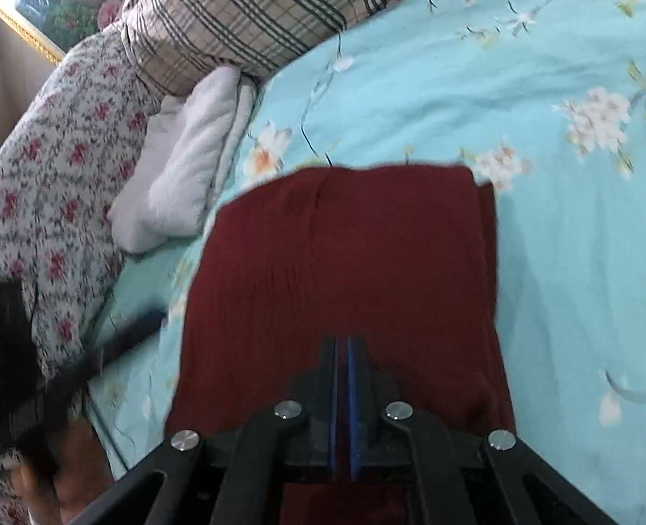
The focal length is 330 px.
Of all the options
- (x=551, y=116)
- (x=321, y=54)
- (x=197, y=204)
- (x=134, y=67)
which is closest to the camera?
(x=551, y=116)

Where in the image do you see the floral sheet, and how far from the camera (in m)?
(587, 121), 0.167 m

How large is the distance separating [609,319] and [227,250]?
0.793ft

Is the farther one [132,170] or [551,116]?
[132,170]

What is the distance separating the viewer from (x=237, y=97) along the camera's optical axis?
0.52m

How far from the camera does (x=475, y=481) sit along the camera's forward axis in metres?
0.06

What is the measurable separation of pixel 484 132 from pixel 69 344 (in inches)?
26.27

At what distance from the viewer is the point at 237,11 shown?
0.39m

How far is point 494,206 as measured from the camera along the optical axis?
0.578 feet

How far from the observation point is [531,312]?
147 millimetres

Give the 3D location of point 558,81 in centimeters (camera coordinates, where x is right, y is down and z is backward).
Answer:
(18.1, -14.4, -18.3)

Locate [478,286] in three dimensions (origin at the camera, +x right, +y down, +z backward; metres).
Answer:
(0.071, 0.011, -0.141)

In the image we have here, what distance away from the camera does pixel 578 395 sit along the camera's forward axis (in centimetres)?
11.3

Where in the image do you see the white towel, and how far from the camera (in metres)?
(188, 165), 0.468 metres

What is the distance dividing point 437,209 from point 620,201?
120 millimetres

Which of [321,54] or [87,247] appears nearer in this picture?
[321,54]

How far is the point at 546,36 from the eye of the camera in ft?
0.63

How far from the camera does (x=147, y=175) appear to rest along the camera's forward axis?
58.2 cm

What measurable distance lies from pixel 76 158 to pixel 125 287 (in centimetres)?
27.1
